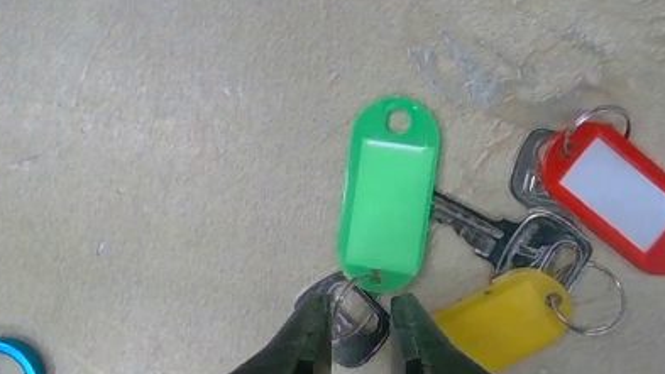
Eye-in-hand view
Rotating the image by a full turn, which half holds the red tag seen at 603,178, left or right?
right
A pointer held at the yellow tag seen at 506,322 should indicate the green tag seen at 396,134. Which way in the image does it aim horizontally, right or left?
left
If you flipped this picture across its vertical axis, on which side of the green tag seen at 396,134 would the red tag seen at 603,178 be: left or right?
left
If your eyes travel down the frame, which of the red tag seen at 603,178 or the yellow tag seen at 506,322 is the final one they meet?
the yellow tag
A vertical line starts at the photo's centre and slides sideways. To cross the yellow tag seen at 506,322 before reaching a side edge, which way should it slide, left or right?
right
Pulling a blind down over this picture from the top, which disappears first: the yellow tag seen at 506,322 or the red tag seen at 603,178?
the red tag
